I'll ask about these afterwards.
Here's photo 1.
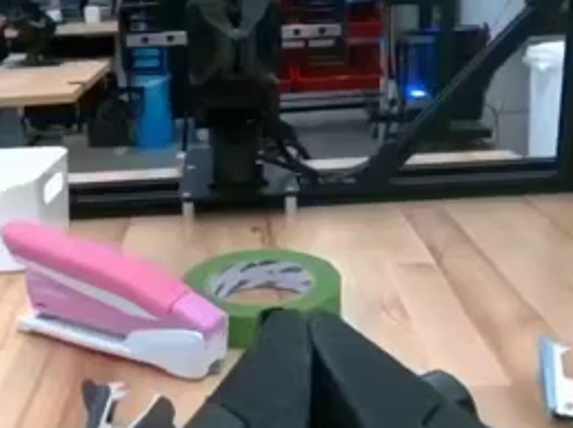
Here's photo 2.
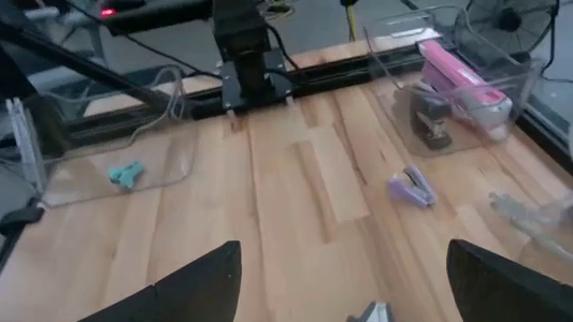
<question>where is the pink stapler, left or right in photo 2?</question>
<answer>right</answer>
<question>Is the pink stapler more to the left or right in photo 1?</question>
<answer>left</answer>
